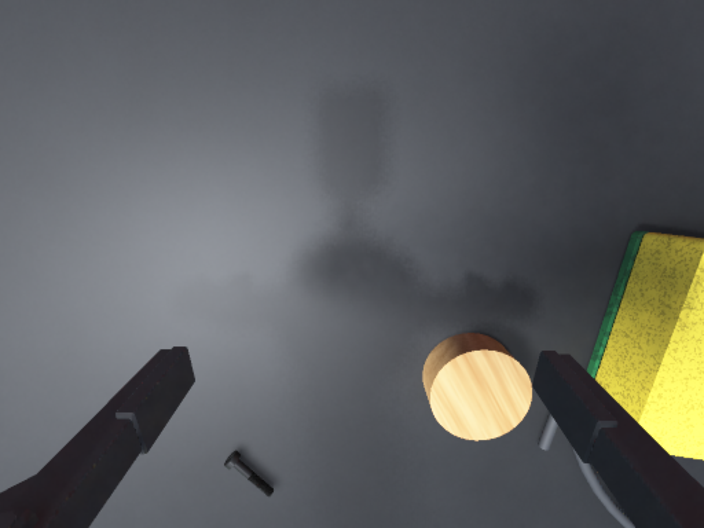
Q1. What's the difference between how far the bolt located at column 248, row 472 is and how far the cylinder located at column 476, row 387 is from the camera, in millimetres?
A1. 30 millimeters

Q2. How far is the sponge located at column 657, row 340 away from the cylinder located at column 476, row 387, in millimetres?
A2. 78 millimeters

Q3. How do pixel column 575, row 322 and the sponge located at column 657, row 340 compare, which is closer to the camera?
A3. the sponge located at column 657, row 340

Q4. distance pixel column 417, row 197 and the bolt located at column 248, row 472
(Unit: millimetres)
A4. 183 millimeters

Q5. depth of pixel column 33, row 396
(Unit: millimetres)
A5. 189 millimeters

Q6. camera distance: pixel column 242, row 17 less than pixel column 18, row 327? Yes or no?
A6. yes

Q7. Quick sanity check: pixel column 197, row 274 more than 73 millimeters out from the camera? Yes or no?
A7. yes

